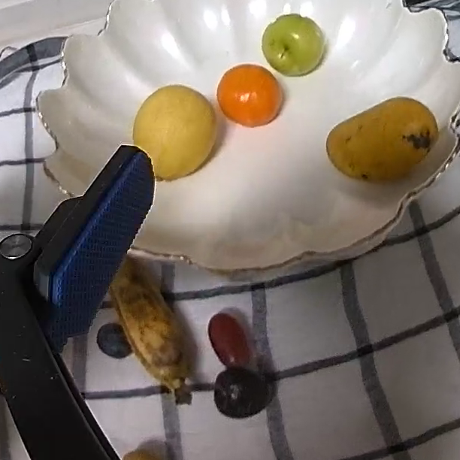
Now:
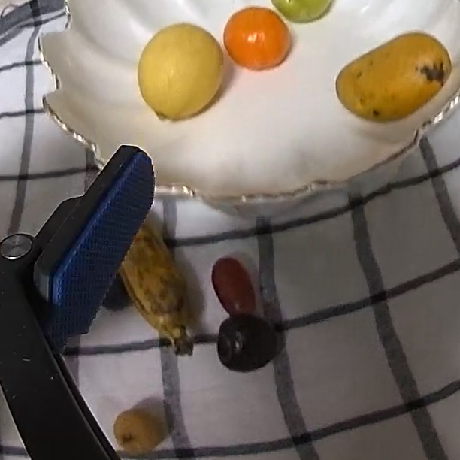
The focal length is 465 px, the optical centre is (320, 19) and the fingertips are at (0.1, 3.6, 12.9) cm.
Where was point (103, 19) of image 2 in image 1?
[99, 72]
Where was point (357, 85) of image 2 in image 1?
[346, 149]
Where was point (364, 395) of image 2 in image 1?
[351, 439]
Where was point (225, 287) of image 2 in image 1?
[221, 340]
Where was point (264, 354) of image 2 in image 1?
[257, 403]
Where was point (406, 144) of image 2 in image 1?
[390, 216]
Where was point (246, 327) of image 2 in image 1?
[240, 380]
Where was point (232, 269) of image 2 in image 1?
[227, 323]
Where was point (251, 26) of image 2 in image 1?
[243, 86]
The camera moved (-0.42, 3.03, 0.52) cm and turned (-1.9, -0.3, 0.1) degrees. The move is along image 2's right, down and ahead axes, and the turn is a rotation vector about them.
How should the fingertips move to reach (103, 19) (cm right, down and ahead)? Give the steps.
Same point in image 1: (99, 72)
Lens distortion: too large to triangulate
Depth ≈ 32.0 cm
Right of the camera ≈ -16.2 cm
Down from the camera ≈ 0.0 cm
From the fingertips = (right, down, depth) − fingertips = (-16.2, 0.0, 32.0) − (0.1, 3.6, 12.9) = (-16.3, -3.6, 19.1) cm
Between the fingers? no
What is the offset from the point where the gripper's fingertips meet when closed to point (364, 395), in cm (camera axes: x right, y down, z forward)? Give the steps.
Same point in image 1: (351, 439)
Lens distortion: too large to triangulate
Depth ≈ 15.8 cm
Right of the camera ≈ 2.0 cm
Down from the camera ≈ 17.0 cm
From the fingertips = (right, down, depth) − fingertips = (2.0, 17.0, 15.8) − (0.1, 3.6, 12.9) = (1.9, 13.4, 2.9) cm
Between the fingers? no
